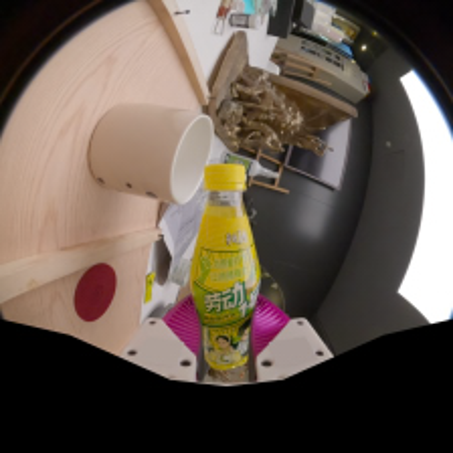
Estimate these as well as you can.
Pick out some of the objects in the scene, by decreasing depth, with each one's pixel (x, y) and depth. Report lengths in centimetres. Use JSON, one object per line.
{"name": "wooden stool", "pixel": [259, 154], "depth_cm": 221.3}
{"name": "white paper", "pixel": [183, 221], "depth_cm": 43.4}
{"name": "brown wood carving", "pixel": [320, 110], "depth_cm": 41.1}
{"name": "dark red circle", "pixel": [96, 292], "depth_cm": 16.9}
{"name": "white paper cup", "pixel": [136, 148], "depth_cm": 10.4}

